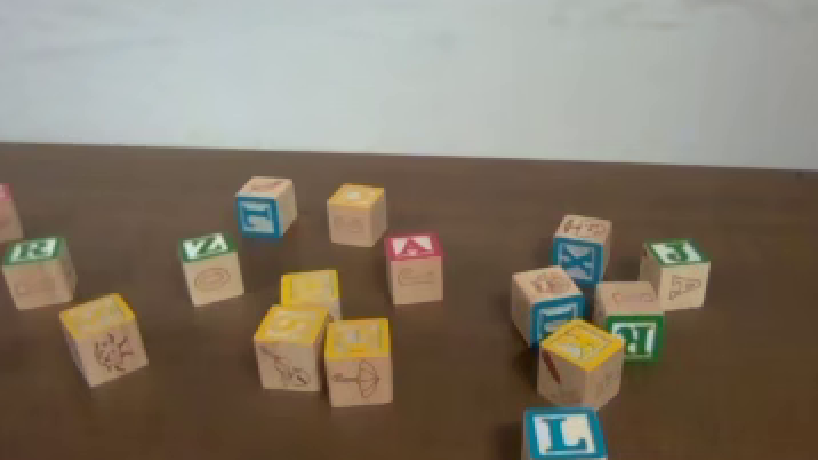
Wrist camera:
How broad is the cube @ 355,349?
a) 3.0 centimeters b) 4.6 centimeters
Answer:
a)
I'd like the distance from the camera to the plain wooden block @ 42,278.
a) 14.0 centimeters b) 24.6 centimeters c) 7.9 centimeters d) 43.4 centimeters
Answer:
d)
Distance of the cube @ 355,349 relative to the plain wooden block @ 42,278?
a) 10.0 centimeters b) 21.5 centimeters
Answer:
b)
